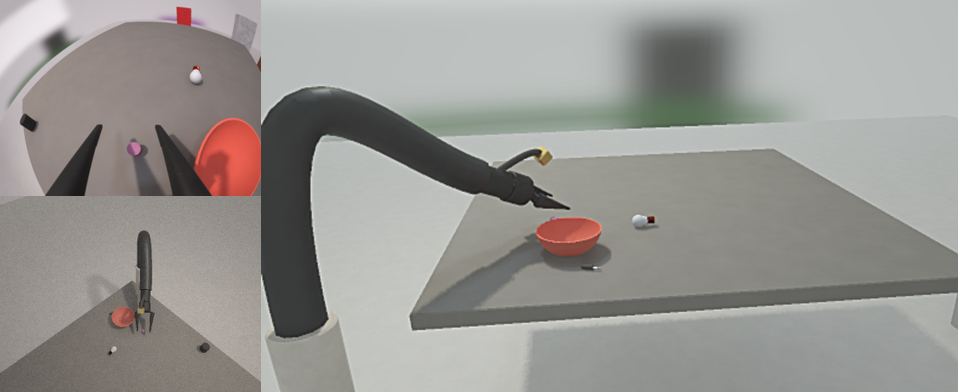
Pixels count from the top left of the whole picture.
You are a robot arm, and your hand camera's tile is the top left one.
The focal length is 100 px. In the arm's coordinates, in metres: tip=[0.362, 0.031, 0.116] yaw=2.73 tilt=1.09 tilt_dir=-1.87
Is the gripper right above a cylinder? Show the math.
Cylinder: at (27, 122)
Going straight down, the gripper lands at: (135, 138)
Error right in the image ≈ -0.290 m
Error up in the image ≈ 0.013 m
Image right, in the arm's axes = (cos(yaw), sin(yaw)) = (cos(2.73), sin(2.73)) = (-0.916, 0.400)
Image up, in the arm's axes = (-sin(yaw), cos(yaw)) = (-0.400, -0.916)
Move = error right × image right + error up × image up = -0.290 × (-0.916, 0.400) + 0.013 × (-0.400, -0.916) = (0.260, -0.128) m
New position = tip + move = (0.362, 0.031) + (0.260, -0.128) = (0.622, -0.097) m
Distance to move = √(0.260² + (-0.128)²) = 0.290 m
Lined up (within 0.02 m)? 0.290 ≥ 0.02, so no
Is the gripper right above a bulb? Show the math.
Bulb: at (195, 75)
Going straight down, the gripper lands at: (135, 138)
Error right in the image ≈ 0.130 m
Error up in the image ≈ 0.098 m
Image right, in the arm's axes = (cos(yaw), sin(yaw)) = (cos(2.73), sin(2.73)) = (-0.916, 0.400)
Image up, in the arm's axes = (-sin(yaw), cos(yaw)) = (-0.400, -0.916)
Move = error right × image right + error up × image up = 0.130 × (-0.916, 0.400) + 0.098 × (-0.400, -0.916) = (-0.158, -0.038) m
New position = tip + move = (0.362, 0.031) + (-0.158, -0.038) = (0.204, -0.007) m
Distance to move = √((-0.158)² + (-0.038)²) = 0.163 m
Lined up (within 0.02 m)? 0.163 ≥ 0.02, so no
